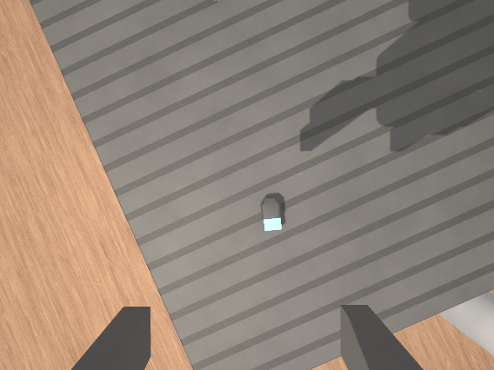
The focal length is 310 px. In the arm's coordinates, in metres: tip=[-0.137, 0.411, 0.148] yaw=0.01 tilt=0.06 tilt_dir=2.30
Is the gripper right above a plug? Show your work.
Plug: pixel (271, 214)
Going straight down, the gripper lands at: (252, 224)
Offset right in the picture ≈ 0.019 m
Offset up in the picture ≈ 0.013 m
Picture right, in the arm's axes = (cos(yaw), sin(yaw)) = (cos(0.01), sin(0.01)) = (1.000, 0.010)
Picture up, in the arm's axes = (-sin(yaw), cos(yaw)) = (-0.010, 1.000)
Move = offset right × picture right + offset up × picture up = 0.019 × (1.000, 0.010) + 0.013 × (-0.010, 1.000) = (0.019, 0.013) m
Target = tip + move = (-0.137, 0.411) + (0.019, 0.013) = (-0.118, 0.424) m
Distance to move = √(0.019² + 0.013²) = 0.023 m
Lined up (within 0.02 m)? 0.023 ≥ 0.02, so no
